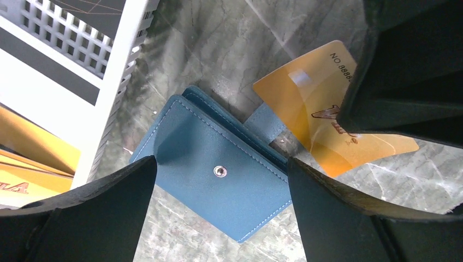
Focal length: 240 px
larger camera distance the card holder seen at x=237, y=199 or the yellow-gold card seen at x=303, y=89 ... the card holder
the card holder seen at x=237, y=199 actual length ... 4.1 inches
